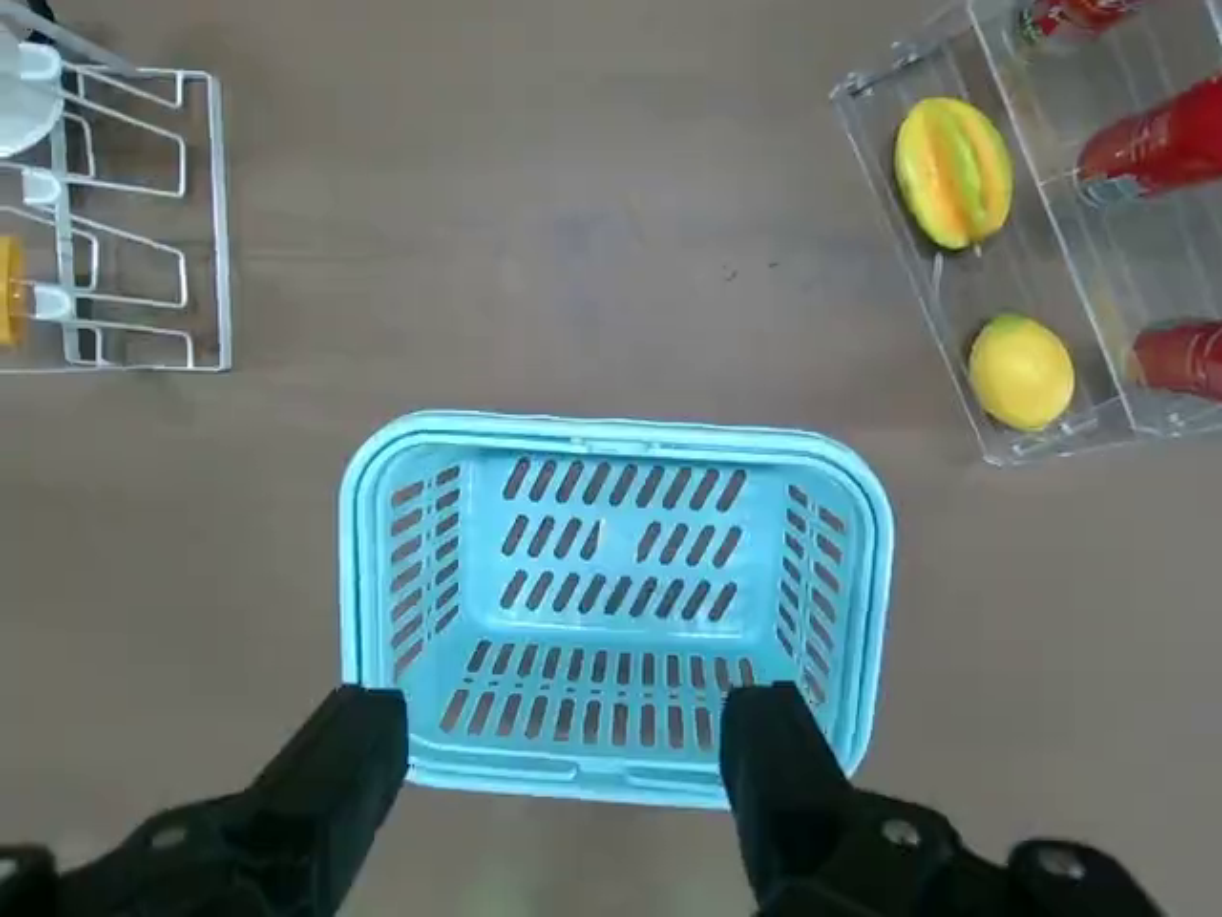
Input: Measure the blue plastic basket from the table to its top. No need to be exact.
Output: I'd say 7 in.
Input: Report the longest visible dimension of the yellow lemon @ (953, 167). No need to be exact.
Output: Approximately 4 in.
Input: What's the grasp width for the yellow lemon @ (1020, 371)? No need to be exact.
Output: It measures about 3 in.
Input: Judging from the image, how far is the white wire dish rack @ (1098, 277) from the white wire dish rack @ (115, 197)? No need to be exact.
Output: roughly 31 in
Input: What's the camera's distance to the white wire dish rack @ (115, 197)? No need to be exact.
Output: Roughly 23 in.
